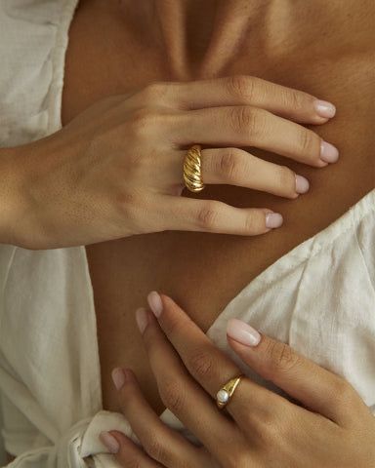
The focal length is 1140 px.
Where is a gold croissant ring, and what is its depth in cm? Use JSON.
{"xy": [193, 169], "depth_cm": 53.2}
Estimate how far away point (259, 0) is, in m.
0.605
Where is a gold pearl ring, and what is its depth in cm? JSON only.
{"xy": [228, 391], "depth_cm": 52.9}
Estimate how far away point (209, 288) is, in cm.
56.7
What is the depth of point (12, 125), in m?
0.645
